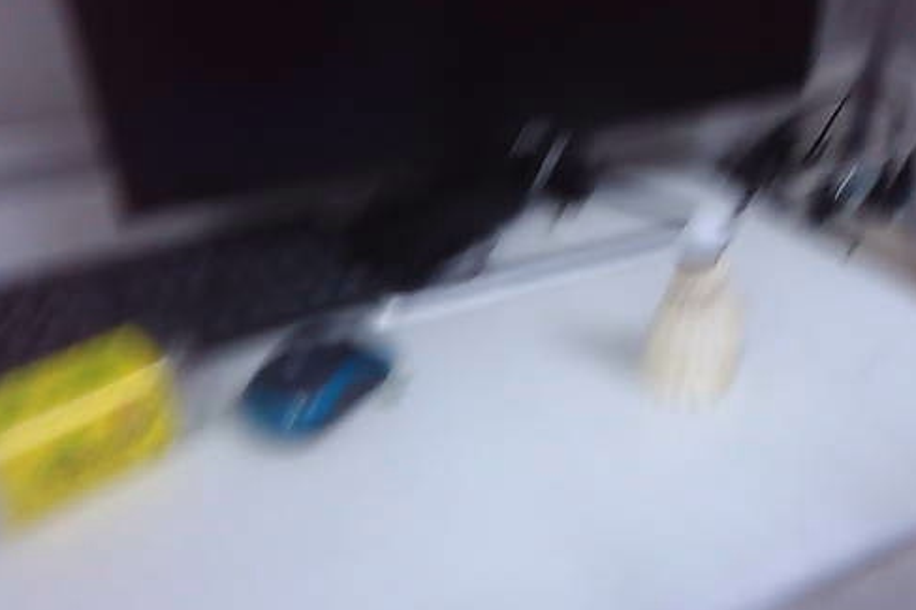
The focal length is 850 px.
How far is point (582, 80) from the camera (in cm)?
62.7
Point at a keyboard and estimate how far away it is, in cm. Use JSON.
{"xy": [207, 292], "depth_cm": 55.7}
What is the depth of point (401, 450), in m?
0.481
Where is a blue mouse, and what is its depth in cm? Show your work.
Pixel: (303, 390)
Opposite edges: (258, 426), (356, 346)
Apparent size = √((356 − 258)² + (426 − 346)²) = 127 px
True size ≈ 7.1 cm
Depth = focal length × true size ÷ apparent size = 850 × 7.1 ÷ 127 = 47.5 cm
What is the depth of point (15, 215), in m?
0.566
